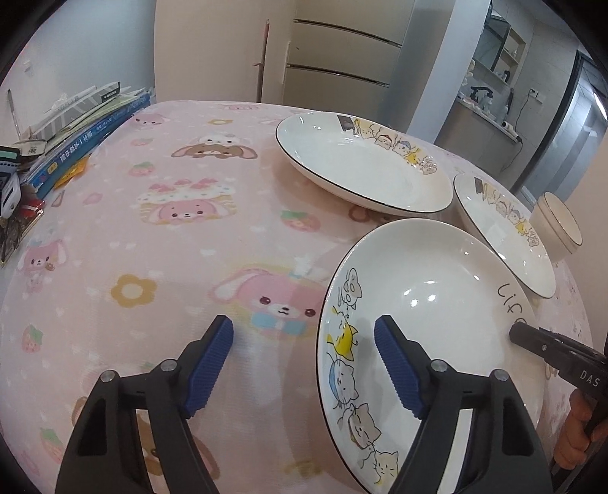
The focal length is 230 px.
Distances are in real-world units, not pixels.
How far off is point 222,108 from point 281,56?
1.006 metres

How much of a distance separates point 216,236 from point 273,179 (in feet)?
0.271

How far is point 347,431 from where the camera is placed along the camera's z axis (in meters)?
0.079

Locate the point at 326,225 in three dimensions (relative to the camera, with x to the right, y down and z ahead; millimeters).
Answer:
(18, -25, 185)

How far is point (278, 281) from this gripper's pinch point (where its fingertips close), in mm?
29

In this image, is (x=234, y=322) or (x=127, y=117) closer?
(x=234, y=322)

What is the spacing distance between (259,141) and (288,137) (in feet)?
0.172

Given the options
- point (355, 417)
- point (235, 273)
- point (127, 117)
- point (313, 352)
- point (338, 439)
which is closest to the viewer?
point (338, 439)

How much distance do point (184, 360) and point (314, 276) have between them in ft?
0.323

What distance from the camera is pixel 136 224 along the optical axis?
0.500 feet

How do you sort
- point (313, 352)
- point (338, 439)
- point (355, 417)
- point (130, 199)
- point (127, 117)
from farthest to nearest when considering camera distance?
1. point (127, 117)
2. point (130, 199)
3. point (313, 352)
4. point (355, 417)
5. point (338, 439)

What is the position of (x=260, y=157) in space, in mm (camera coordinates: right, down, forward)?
(-46, -105, 230)

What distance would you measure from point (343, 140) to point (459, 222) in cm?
18.0

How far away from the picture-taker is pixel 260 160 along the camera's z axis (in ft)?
0.745

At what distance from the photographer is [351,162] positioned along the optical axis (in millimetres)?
255

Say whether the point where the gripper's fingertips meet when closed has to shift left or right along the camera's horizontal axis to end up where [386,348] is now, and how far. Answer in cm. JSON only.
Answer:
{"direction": "right", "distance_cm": 3.8}

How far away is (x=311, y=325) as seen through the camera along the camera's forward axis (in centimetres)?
13.3

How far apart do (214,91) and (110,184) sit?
1509 millimetres

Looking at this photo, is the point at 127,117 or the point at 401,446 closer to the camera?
the point at 401,446

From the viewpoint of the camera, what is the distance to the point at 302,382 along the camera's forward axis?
112mm

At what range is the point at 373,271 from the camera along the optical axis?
0.464ft

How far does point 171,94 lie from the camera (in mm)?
1149

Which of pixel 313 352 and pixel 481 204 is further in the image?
pixel 481 204

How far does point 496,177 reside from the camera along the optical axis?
1.499m

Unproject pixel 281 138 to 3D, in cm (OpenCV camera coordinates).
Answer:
(-2.2, -11.3, 20.3)

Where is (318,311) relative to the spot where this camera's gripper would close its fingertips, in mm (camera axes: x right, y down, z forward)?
(9, -2, 9)

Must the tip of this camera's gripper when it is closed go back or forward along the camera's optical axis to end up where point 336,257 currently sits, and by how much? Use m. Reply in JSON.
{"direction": "forward", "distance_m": 0.036}
